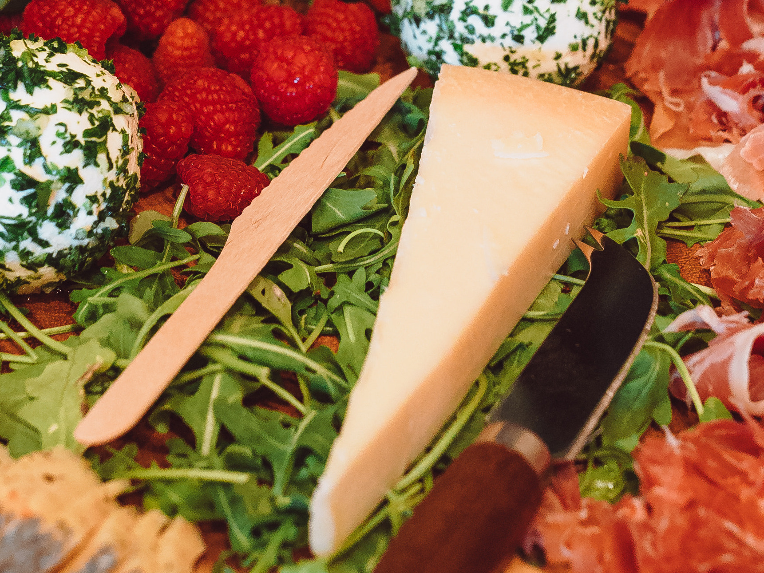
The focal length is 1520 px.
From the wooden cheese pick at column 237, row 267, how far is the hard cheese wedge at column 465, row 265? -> 5.6 centimeters.
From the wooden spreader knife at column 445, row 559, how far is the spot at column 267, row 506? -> 4.3 centimeters.
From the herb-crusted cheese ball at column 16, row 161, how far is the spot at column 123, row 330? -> 4.8 centimeters.
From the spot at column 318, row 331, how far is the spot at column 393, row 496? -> 4.9 centimeters.
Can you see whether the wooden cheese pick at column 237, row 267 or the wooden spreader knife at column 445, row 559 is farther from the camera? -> The wooden cheese pick.
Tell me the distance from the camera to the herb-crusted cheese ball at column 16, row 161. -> 36.2 centimeters.
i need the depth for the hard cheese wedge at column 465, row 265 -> 35.5 centimeters.
